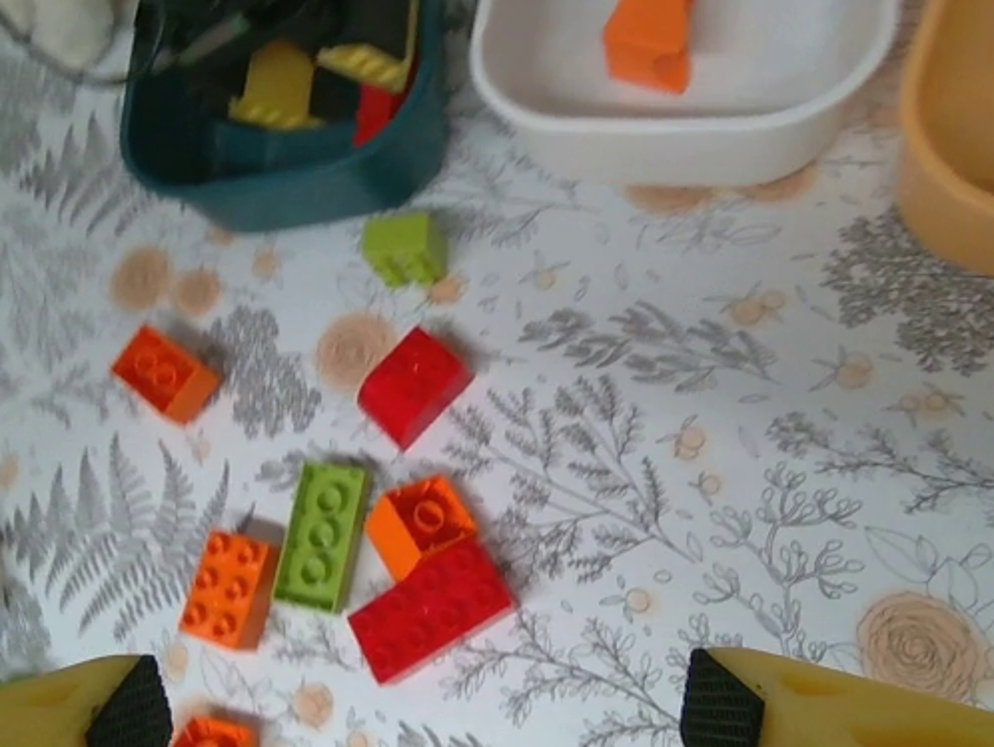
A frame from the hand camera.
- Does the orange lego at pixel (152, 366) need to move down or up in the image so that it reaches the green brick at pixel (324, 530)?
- Down.
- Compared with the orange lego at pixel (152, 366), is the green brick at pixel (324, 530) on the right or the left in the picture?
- Right.
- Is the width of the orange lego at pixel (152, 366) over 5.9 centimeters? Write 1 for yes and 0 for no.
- 0
